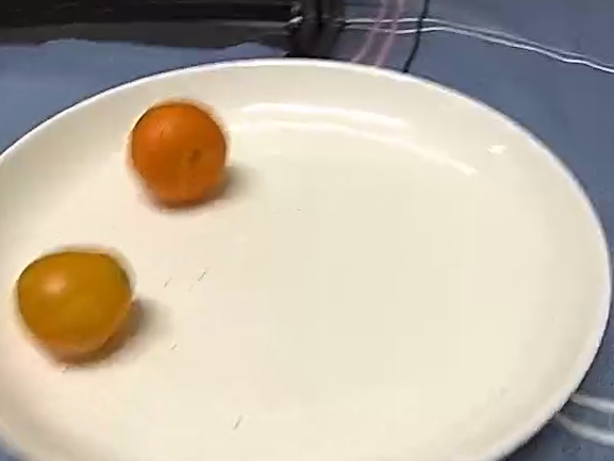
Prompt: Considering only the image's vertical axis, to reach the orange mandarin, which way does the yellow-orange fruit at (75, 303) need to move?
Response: Up.

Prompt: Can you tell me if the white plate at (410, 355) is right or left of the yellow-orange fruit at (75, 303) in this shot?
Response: Right.

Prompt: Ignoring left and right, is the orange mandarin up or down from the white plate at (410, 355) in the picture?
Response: Up.

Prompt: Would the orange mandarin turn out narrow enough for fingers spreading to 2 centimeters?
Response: No.

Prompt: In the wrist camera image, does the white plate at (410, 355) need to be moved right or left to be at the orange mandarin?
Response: Left.

